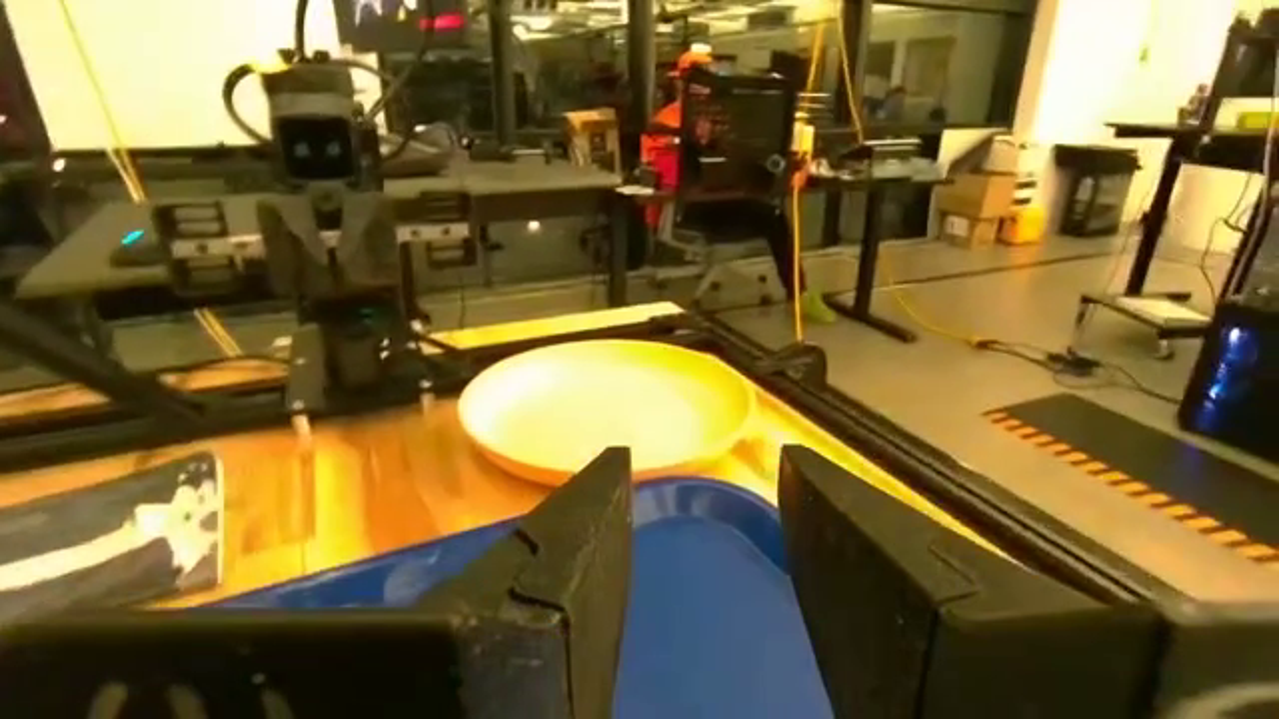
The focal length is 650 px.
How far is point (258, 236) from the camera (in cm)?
39.2
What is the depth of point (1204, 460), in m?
2.115
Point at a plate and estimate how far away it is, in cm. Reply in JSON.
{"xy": [574, 398], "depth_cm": 61.9}
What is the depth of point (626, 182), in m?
2.430
